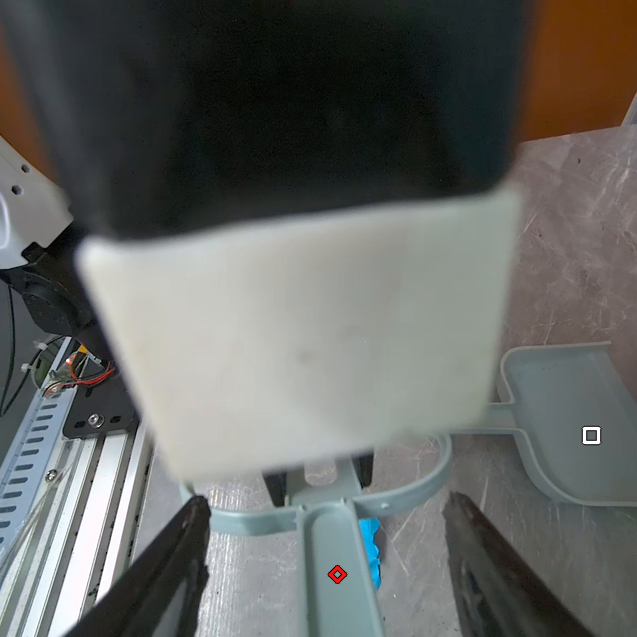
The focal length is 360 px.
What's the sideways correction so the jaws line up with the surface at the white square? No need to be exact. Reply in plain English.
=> The horizontal offset in the image from the tool tip to the surface at the white square is 9 inches to the right.
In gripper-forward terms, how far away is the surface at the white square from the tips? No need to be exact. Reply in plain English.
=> The forward distance from the fingertips along the tool axis to the surface at the white square is 6 inches.
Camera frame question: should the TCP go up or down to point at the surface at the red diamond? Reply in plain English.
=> To point right at the surface at the red diamond, the image-frame shift for the gripper is down.
